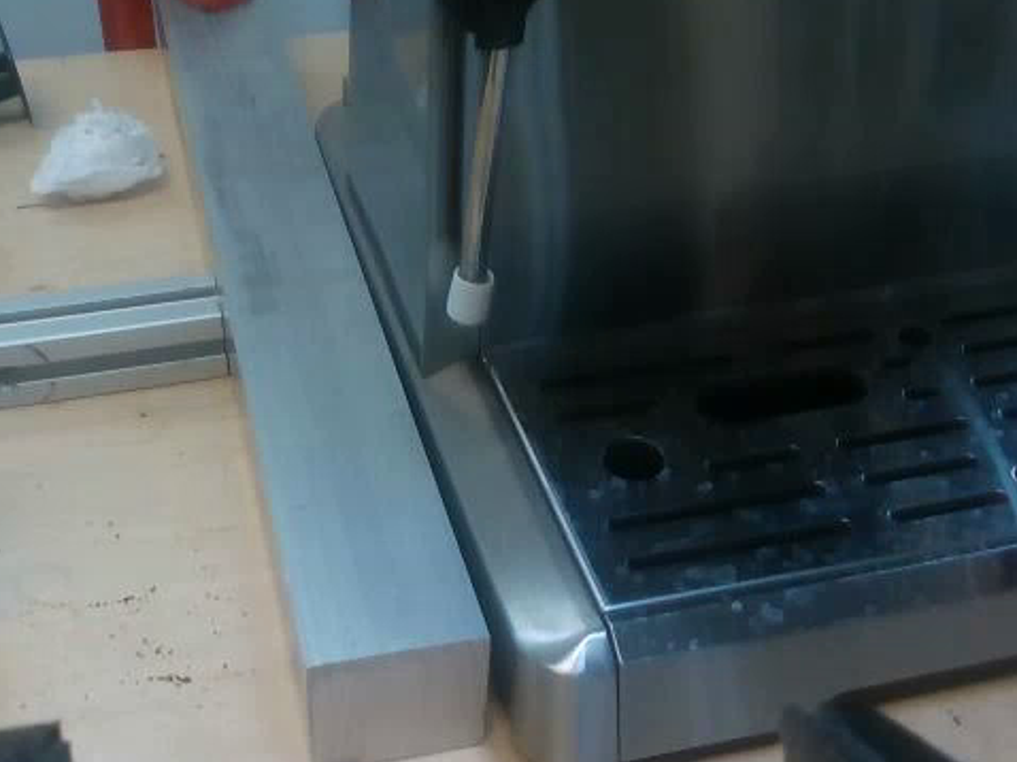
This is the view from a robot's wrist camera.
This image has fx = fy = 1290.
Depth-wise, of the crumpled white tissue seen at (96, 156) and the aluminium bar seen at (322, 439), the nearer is the aluminium bar.
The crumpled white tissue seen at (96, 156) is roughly 51mm across.
